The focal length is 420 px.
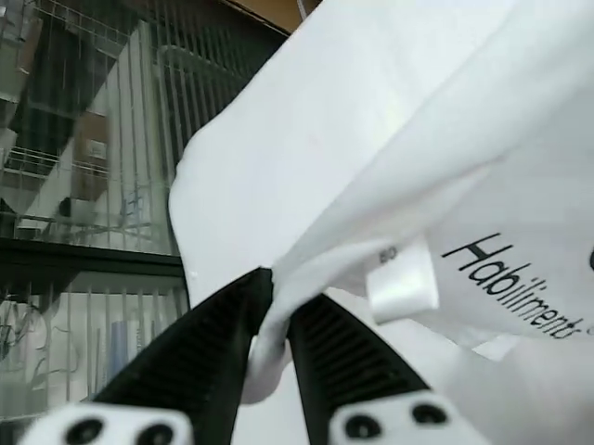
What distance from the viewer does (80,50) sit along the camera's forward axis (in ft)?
2.584

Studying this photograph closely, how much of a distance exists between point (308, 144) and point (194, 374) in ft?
1.280

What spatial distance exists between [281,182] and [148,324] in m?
0.292

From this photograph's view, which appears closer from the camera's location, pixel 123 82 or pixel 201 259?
pixel 201 259

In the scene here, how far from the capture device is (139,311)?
59.8 centimetres

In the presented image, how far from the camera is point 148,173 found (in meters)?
0.705

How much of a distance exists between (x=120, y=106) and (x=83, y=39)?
0.533ft

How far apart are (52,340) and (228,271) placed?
0.241 metres

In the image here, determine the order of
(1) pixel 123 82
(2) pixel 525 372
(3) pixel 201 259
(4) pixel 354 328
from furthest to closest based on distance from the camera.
(1) pixel 123 82 → (3) pixel 201 259 → (2) pixel 525 372 → (4) pixel 354 328

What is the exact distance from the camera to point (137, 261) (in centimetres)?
55.9

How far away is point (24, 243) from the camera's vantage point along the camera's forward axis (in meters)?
0.485

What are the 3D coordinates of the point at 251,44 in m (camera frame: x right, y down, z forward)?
(-0.085, -0.409, 1.000)

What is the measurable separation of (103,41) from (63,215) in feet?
1.255

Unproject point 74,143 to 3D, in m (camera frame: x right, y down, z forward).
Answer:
(-0.350, -0.122, 0.699)

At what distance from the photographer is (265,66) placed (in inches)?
20.85

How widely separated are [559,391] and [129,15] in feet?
3.043

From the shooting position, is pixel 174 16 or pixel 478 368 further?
pixel 174 16

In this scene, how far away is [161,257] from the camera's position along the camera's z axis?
58.0cm

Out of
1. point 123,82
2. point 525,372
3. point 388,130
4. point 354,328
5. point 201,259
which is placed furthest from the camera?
point 123,82

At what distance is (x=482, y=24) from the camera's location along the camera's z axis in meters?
0.357

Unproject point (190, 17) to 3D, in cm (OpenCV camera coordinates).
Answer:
(-20.7, -43.2, 91.4)

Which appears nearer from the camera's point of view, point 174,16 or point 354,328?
point 354,328

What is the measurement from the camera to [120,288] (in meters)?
0.573
